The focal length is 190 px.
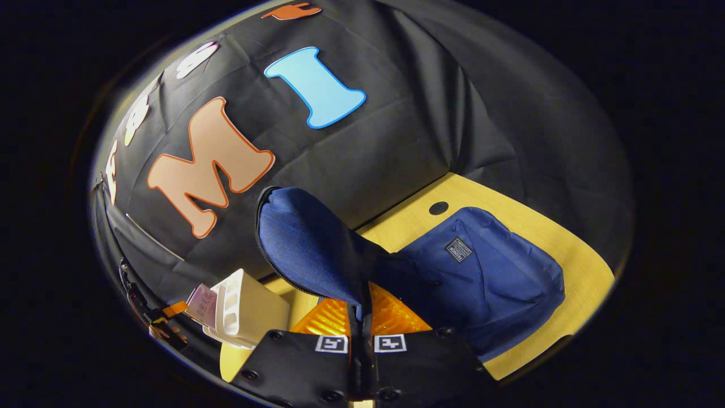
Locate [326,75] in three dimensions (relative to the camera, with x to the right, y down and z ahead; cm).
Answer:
(-9.2, -38.7, 33.5)

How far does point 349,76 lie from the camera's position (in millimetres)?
348

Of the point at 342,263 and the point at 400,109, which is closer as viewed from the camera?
the point at 342,263

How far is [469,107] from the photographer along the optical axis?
40.4cm

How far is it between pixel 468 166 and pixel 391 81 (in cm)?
39.1

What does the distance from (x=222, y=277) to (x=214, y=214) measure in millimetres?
334

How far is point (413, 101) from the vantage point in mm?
402

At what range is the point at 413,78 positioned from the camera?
1.211 ft

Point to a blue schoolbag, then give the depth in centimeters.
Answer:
(487,277), 19.4 centimeters

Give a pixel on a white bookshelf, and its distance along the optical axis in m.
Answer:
(249, 309), 0.307 m

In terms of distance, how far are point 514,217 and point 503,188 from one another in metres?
0.231

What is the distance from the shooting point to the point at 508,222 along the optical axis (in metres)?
0.277

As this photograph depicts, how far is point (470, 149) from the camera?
1.578ft

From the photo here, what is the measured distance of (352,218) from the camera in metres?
0.534

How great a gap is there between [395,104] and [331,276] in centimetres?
48.1

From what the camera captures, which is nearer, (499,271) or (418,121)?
(499,271)

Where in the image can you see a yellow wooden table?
(572, 266)

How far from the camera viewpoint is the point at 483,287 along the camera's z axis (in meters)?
0.187

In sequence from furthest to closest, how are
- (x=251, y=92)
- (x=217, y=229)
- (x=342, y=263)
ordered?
(x=217, y=229) → (x=251, y=92) → (x=342, y=263)

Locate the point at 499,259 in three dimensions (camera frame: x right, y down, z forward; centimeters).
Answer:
(20.4, 8.5, 20.1)
